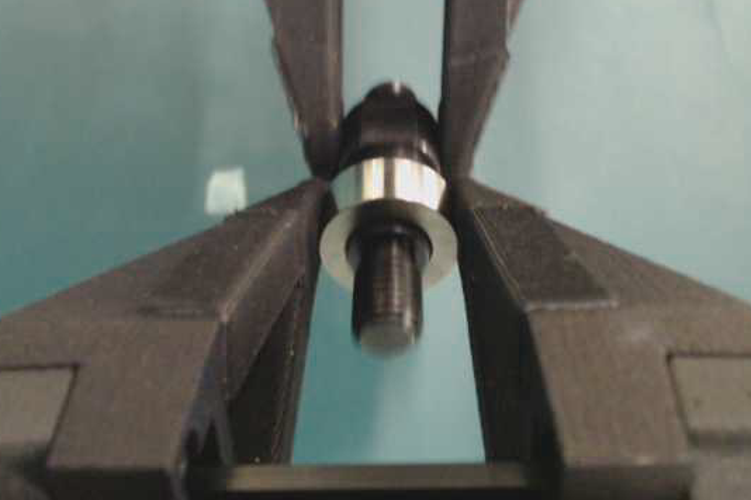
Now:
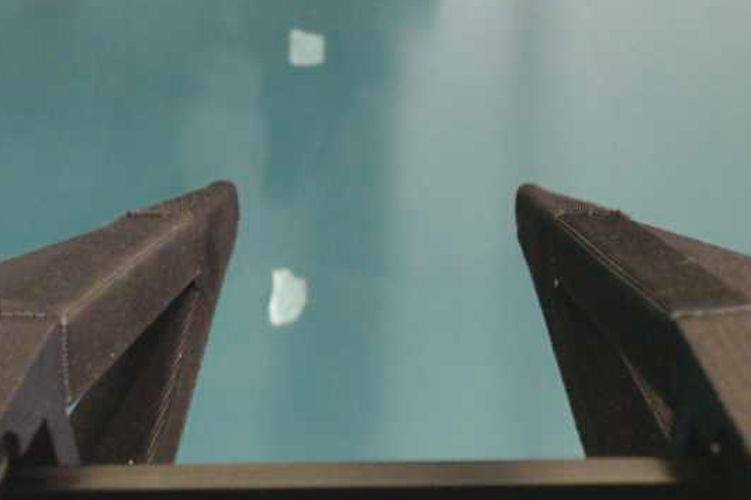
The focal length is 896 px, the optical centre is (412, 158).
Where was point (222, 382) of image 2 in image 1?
out of view
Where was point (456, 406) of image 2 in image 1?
out of view
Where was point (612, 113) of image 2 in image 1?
out of view
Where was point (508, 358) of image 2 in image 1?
out of view
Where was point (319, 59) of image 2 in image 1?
out of view
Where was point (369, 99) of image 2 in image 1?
out of view
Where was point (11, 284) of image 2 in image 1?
on the gripper
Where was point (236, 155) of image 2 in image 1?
out of view
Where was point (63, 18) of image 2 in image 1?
out of view
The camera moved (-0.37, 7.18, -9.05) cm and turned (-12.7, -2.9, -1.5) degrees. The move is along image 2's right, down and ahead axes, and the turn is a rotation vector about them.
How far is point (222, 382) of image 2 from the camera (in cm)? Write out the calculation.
In image 1: out of view, so can't triangulate
Estimated depth ≈ 25.7 cm
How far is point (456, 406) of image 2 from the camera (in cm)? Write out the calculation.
In image 1: out of view, so can't triangulate
Estimated depth ≈ 26.5 cm
